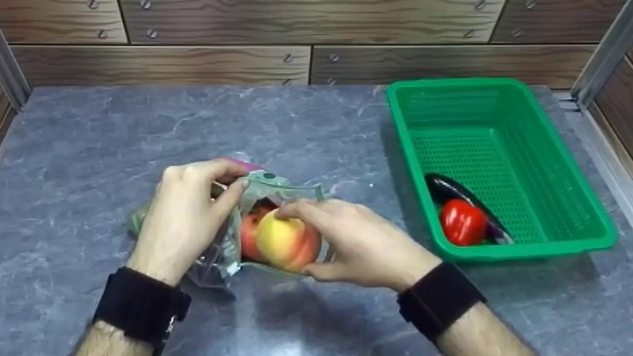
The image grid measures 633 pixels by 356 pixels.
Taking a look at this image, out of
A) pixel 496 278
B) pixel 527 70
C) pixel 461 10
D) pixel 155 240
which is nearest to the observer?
pixel 155 240

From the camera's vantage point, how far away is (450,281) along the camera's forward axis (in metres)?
0.531

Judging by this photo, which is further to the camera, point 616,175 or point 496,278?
point 616,175

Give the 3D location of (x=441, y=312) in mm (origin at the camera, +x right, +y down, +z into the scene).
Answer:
(125, 134, 513)

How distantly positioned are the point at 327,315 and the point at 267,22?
0.516 metres

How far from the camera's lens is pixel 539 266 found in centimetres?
80.6

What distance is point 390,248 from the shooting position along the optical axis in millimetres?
548

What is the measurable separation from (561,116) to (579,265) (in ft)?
1.085

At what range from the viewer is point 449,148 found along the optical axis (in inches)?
36.49

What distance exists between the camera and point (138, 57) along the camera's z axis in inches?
35.87

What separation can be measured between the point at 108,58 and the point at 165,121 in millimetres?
174

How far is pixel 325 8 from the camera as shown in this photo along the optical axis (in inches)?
33.29

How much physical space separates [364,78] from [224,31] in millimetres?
308

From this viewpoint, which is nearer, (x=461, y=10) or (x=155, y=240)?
(x=155, y=240)

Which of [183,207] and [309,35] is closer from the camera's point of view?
[183,207]

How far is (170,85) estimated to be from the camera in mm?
972

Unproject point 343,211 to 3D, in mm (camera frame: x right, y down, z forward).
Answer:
(31, 39, 576)

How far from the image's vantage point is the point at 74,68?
3.003ft

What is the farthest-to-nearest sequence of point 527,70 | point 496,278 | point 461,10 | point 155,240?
1. point 527,70
2. point 461,10
3. point 496,278
4. point 155,240

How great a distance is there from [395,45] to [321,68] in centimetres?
15.5

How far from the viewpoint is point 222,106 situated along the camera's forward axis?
948mm

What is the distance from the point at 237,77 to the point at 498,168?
53.8 cm

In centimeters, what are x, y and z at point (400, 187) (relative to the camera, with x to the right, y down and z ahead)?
(14.8, 1.6, 86.6)
